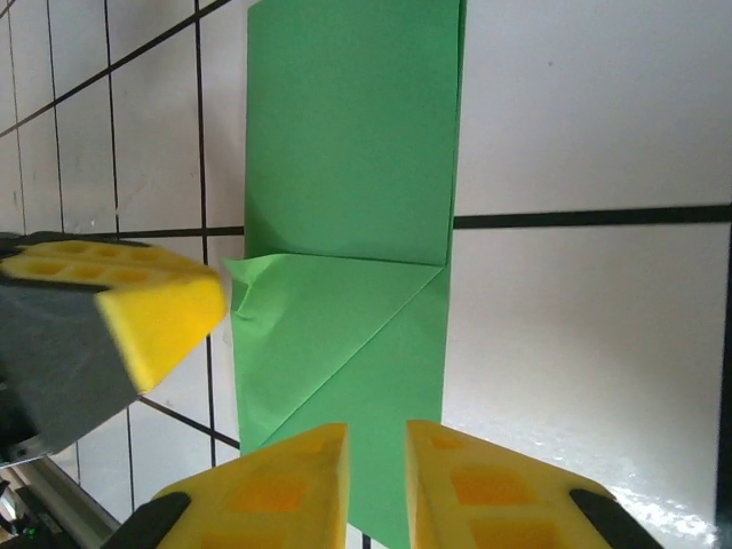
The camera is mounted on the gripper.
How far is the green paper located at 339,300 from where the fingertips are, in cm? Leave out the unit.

8

